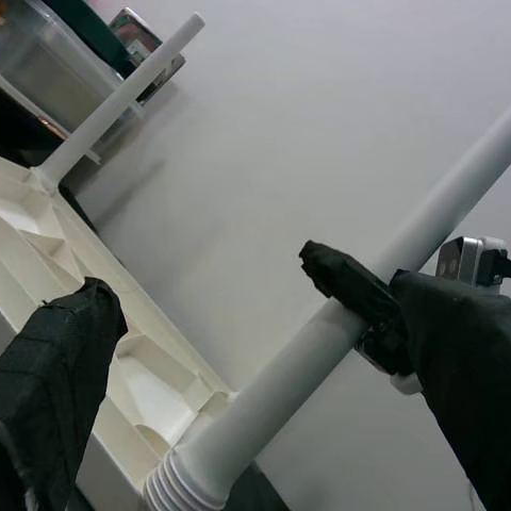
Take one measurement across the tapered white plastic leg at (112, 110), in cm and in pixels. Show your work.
Physical span: about 35.4 cm
Opposite edges: (42, 181), (203, 20)
Apparent span = sqrt((203 - 42)^2 + (181 - 20)^2) = 228 px
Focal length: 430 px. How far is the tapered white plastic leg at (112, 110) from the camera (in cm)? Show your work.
Depth = focal length * physical span / apparent span = 430 * 35.4 / 228 = 66.8 cm
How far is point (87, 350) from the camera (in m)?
0.08
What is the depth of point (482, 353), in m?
0.07
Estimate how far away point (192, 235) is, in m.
0.77
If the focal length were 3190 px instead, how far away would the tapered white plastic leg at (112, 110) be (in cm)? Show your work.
Depth = focal length * physical span / apparent span = 3190 * 35.4 / 228 = 495.3 cm
